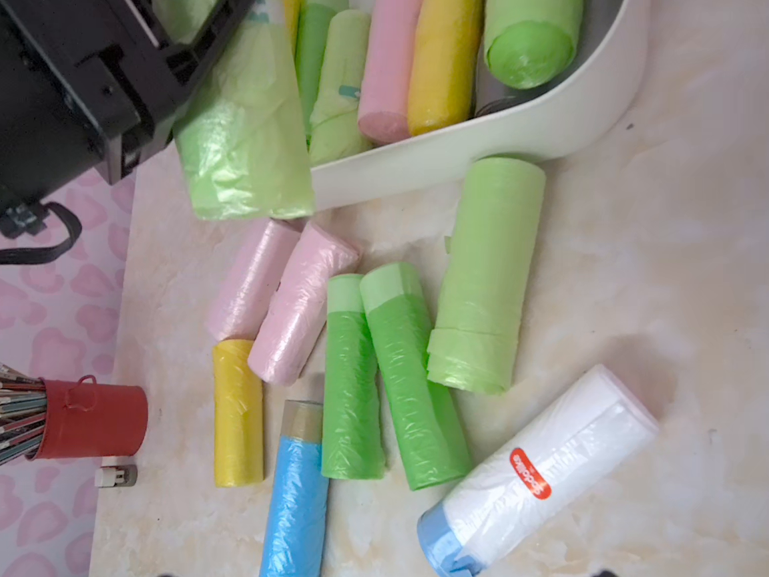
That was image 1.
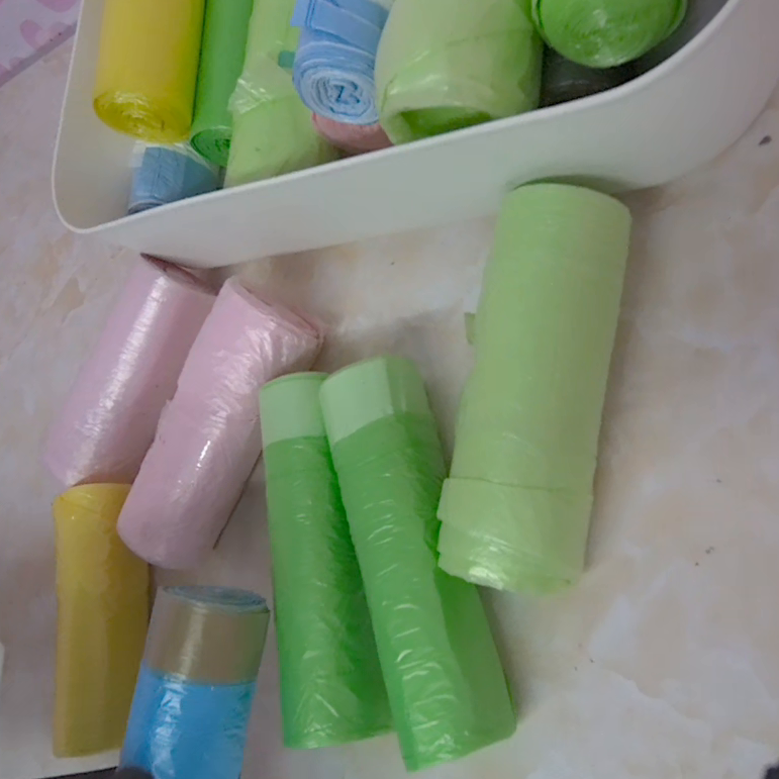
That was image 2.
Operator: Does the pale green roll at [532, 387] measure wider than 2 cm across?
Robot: Yes.
